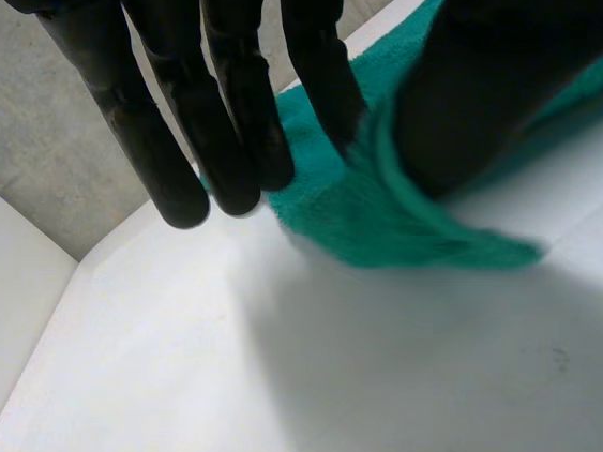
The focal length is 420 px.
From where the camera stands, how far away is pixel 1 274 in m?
0.451

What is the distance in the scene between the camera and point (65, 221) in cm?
60.0

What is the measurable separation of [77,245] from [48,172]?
0.112 metres

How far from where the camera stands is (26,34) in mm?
514

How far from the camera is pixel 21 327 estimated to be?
41.9 centimetres

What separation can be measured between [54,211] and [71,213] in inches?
0.88

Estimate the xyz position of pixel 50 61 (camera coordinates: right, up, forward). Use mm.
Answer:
(-322, 212, 530)

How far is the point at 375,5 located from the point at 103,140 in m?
0.438

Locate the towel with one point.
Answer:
[424,230]

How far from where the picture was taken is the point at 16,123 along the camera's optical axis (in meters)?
0.543

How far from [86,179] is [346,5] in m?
0.449

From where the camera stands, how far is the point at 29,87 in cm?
53.3

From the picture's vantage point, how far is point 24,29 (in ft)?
1.677

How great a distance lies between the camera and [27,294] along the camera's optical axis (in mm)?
464

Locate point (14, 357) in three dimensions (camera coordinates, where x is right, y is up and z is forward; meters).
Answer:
(-0.265, -0.121, 0.383)
